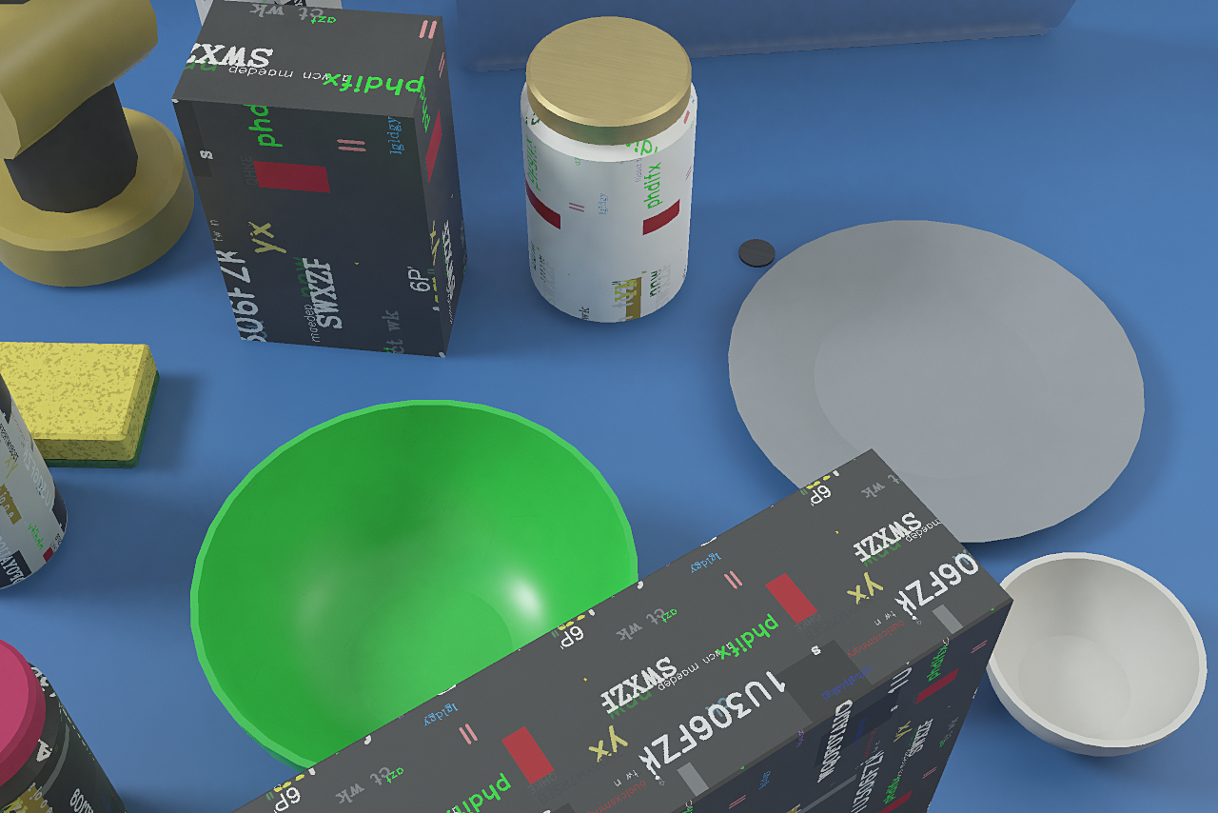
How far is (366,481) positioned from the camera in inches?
27.06

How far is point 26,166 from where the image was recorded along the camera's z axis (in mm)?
768

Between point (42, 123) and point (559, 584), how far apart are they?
1.068 ft

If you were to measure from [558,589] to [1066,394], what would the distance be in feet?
0.895

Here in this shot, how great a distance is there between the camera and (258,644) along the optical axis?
2.127 ft

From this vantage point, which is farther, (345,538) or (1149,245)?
(1149,245)

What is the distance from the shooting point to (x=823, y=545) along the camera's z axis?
38.6cm

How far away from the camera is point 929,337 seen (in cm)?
78.3

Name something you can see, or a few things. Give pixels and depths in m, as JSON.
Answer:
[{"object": "bowl", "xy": [395, 566], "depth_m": 0.696}, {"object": "coin", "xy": [756, 253], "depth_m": 0.820}]

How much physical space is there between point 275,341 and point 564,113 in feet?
0.663

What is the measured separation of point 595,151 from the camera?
2.288 feet

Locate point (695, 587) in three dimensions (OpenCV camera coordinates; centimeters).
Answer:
(2.1, 4.4, 37.9)

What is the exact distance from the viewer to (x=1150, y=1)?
0.953m

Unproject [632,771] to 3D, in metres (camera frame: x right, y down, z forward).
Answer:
(0.005, 0.083, 0.349)

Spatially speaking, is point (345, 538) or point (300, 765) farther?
point (345, 538)

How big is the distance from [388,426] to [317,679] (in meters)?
0.113

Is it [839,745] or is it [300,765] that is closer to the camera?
[839,745]

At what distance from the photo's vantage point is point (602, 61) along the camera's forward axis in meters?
0.709
